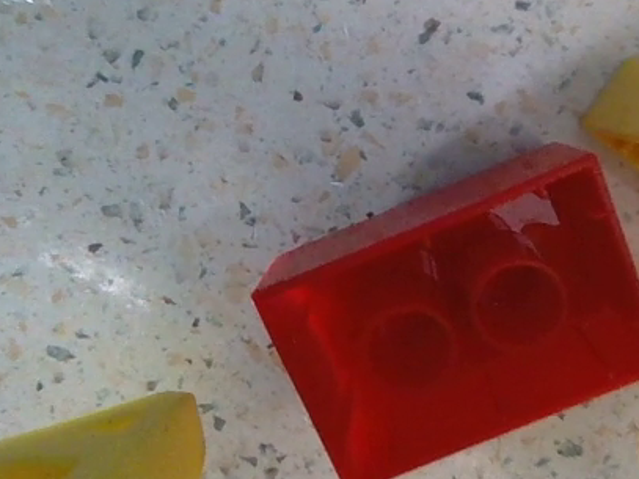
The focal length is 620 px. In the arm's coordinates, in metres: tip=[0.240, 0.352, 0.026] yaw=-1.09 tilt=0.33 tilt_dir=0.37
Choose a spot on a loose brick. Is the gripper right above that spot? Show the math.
Loose brick: at (457, 316)
Going straight down, the gripper lands at: (421, 424)
Offset right in the picture ≈ 0.006 m
Offset up in the picture ≈ 0.017 m
Picture right, in the arm's axes = (cos(yaw), sin(yaw)) = (cos(-1.09), sin(-1.09)) = (0.462, -0.887)
Picture up, in the arm's axes = (-sin(yaw), cos(yaw)) = (0.887, 0.462)
Move = offset right × picture right + offset up × picture up = 0.006 × (0.462, -0.887) + 0.017 × (0.887, 0.462) = (0.018, 0.003) m
New position = tip + move = (0.240, 0.352) + (0.018, 0.003) = (0.258, 0.355) m
Length of the move = √(0.018² + 0.003²) = 0.018 m
Lined up (within 0.02 m)? 0.018 < 0.02, so yes
